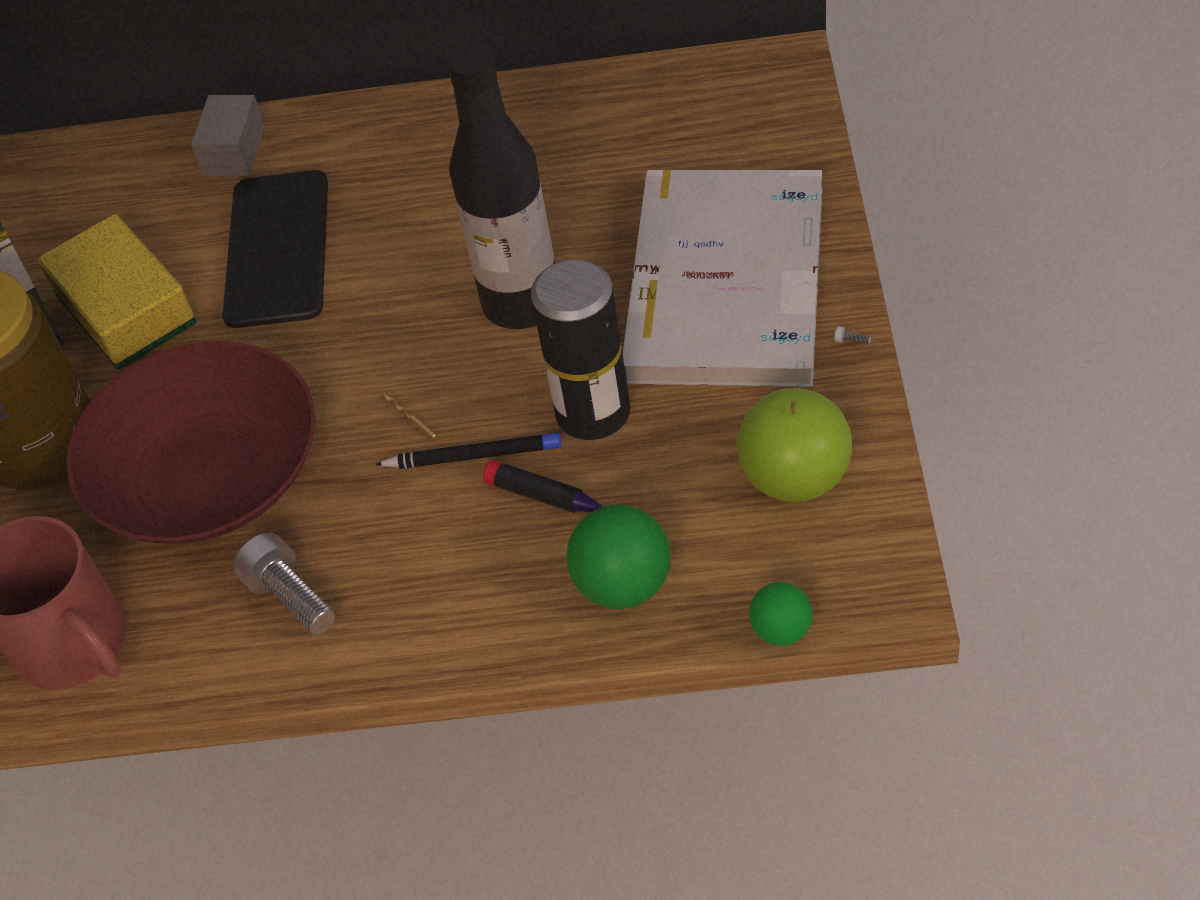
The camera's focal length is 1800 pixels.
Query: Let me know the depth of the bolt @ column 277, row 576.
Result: 1.18 m or so.
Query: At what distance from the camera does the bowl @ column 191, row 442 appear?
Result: 1.29 m.
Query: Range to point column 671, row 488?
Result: Its depth is about 1.22 m.
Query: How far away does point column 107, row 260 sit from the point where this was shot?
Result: 1.35 m.
